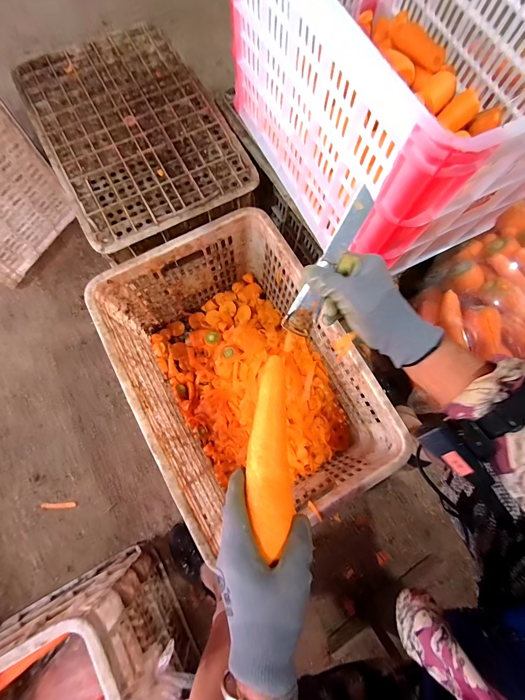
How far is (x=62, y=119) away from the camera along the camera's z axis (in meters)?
0.599

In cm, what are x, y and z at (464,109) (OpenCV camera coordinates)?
(30.8, -36.6, 46.1)

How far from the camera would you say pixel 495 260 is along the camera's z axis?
60.7cm

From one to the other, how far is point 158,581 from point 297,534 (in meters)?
0.523

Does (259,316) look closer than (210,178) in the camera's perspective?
No

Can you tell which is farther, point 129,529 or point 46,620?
point 129,529

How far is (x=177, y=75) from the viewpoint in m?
0.631

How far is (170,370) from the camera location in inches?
28.62

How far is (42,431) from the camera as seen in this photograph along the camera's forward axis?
27.67 inches

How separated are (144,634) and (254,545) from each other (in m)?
0.398

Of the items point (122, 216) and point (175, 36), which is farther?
point (175, 36)

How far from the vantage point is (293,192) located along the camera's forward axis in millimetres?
570

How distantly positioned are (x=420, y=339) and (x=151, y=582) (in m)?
0.658

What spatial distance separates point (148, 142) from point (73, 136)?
146mm

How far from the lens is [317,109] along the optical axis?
0.417 metres

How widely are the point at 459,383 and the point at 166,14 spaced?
58.51 inches

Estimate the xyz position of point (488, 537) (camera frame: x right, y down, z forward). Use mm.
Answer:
(259, 214, 346)

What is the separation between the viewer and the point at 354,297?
12.02 inches

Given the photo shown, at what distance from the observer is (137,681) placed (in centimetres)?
42.5

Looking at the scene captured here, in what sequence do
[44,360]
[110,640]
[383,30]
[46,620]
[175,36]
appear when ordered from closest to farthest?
1. [110,640]
2. [46,620]
3. [383,30]
4. [44,360]
5. [175,36]

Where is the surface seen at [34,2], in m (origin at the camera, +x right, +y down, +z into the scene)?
(-0.756, -1.149, 1.001)

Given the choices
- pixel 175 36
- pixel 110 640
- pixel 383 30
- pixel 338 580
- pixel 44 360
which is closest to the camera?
pixel 110 640

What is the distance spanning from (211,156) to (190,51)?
75.8cm
